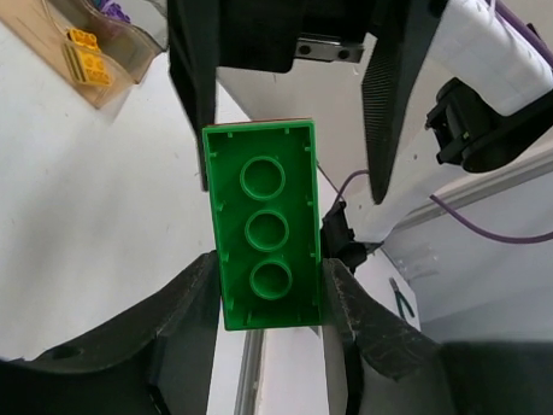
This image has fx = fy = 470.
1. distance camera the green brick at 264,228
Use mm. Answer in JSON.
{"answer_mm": 142}
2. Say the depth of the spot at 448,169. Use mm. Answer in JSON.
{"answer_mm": 513}
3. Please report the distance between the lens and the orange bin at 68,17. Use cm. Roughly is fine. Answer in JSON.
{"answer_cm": 54}
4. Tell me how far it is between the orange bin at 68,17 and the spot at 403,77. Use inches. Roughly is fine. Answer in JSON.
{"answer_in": 19}
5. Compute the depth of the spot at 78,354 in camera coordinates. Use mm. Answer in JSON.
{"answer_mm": 73}
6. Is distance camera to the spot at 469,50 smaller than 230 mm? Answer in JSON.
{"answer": false}
